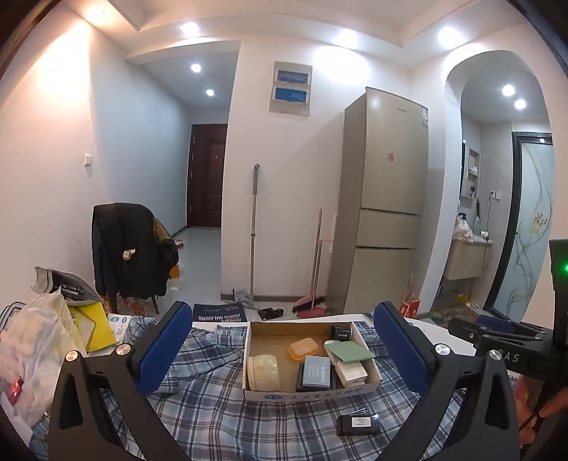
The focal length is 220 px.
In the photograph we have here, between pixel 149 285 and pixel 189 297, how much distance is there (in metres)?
0.608

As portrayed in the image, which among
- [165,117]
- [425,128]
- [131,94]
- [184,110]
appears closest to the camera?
[425,128]

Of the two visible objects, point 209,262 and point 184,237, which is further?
point 184,237

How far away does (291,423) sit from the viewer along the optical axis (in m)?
0.245

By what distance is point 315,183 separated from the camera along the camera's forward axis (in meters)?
1.684

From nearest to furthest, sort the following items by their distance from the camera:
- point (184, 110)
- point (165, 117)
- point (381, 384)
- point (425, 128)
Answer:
point (381, 384) < point (425, 128) < point (165, 117) < point (184, 110)

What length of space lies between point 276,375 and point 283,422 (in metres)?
0.085

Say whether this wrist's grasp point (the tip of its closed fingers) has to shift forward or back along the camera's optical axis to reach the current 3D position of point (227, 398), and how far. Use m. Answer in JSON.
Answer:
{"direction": "forward", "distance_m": 0.154}

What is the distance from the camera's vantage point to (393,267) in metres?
1.406

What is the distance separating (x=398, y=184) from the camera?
4.080ft

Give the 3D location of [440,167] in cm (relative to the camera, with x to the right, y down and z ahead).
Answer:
(125.6, -58.2, 135.1)

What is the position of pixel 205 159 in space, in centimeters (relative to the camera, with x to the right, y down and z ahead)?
(-153.4, -158.2, 388.8)

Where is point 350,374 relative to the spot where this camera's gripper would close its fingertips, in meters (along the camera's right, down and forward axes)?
(0.117, 0.201, 0.185)

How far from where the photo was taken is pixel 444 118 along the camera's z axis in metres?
1.198

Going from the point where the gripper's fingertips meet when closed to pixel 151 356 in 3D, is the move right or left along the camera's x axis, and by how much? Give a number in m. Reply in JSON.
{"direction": "left", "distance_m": 0.051}

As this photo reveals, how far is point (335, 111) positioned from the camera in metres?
1.540

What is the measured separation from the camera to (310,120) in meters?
1.552

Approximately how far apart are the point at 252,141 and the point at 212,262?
5.453 ft

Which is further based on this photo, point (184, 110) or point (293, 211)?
point (184, 110)

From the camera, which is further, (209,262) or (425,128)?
(209,262)

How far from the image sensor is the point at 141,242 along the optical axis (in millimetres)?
1195

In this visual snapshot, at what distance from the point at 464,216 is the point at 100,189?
357.5cm

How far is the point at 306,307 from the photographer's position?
1712mm

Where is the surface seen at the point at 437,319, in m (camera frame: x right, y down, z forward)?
(1.502, 0.779, 1.635)

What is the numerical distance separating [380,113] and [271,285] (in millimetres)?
1597

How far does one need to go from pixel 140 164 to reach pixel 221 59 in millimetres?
1571

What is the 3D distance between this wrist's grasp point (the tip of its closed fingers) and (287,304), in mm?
1808
